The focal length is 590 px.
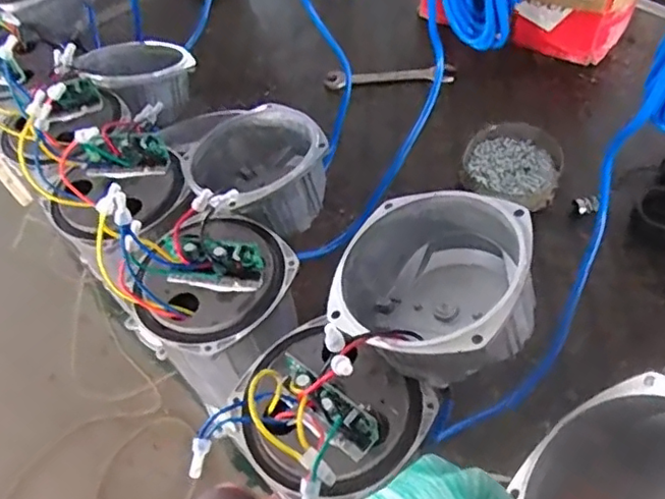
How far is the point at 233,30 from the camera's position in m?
1.078

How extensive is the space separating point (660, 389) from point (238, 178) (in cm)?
48.4

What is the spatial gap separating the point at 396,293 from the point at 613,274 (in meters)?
0.382

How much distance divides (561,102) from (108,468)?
135.6 centimetres

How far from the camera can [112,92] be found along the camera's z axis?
69.3 cm

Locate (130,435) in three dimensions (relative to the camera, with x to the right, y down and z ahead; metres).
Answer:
(-0.525, 0.485, 1.561)

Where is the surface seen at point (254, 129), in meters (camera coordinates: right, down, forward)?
(-0.083, -0.128, 0.630)

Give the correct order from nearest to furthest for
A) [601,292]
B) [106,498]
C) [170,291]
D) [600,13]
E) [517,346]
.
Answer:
[517,346] → [170,291] → [601,292] → [600,13] → [106,498]

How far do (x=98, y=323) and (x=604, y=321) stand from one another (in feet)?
5.286

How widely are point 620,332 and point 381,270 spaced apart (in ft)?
1.249

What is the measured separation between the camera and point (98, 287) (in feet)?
5.637

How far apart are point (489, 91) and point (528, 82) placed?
63 millimetres

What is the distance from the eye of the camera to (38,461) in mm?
1534

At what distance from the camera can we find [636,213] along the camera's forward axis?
74.8 cm

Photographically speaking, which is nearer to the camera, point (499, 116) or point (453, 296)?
point (453, 296)

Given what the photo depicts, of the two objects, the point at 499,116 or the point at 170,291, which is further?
the point at 499,116

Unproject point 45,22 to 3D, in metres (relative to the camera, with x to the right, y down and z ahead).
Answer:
(-0.364, -0.288, 0.762)

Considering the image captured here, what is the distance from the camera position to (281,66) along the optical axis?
105.9 cm

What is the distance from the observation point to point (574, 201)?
0.778m

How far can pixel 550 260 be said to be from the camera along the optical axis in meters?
0.770

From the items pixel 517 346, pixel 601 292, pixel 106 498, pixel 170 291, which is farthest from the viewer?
pixel 106 498

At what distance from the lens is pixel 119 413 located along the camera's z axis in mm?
1596
